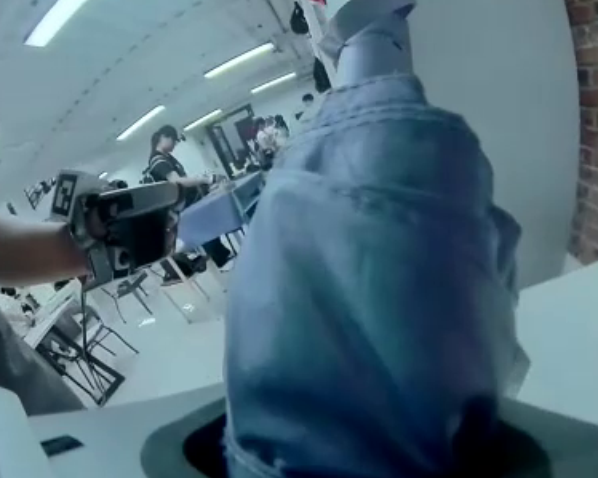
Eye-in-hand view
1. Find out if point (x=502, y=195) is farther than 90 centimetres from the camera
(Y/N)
N
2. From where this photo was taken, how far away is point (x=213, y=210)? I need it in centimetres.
The camera is 182.5 centimetres from point (x=213, y=210).
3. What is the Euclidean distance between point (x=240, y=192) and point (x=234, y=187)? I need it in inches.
My estimate is 2.9 inches.
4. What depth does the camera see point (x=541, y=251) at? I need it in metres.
Point (x=541, y=251) sits about 0.524 metres away.
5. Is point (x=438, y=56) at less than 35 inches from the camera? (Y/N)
Y
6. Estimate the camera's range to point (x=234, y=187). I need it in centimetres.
182.5 centimetres from the camera.
